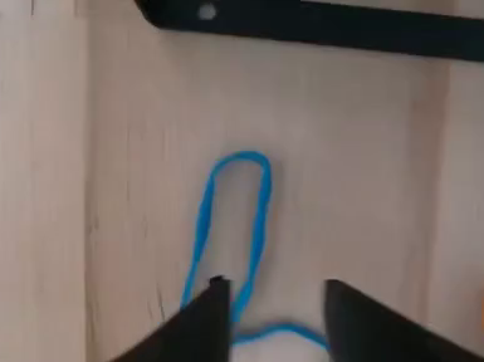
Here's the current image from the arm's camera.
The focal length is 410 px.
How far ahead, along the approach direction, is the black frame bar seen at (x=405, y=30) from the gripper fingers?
about 7.2 cm
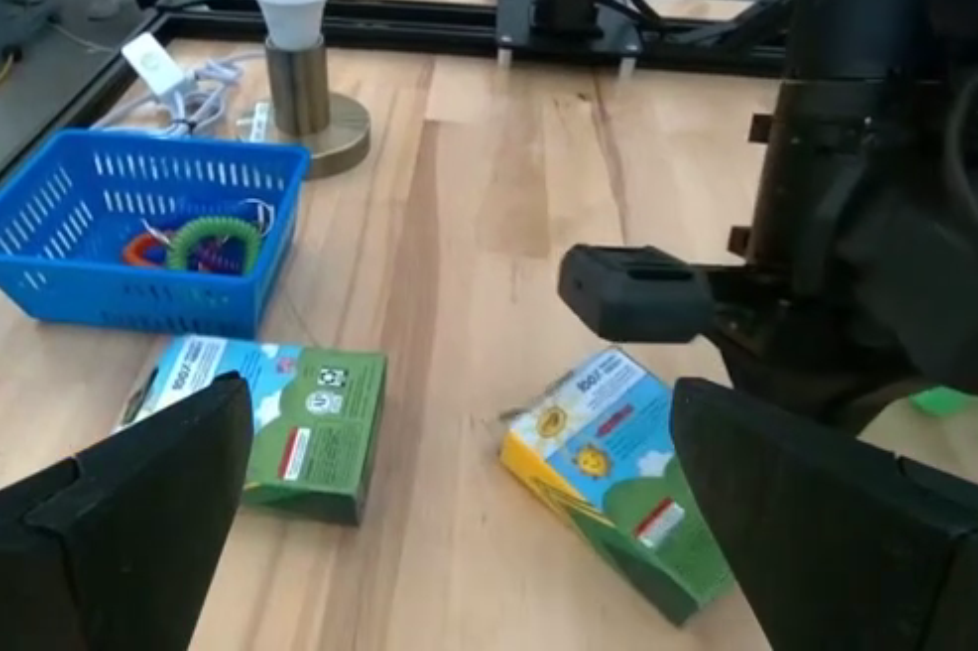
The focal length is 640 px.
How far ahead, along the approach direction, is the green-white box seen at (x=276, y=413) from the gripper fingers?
about 14.5 cm
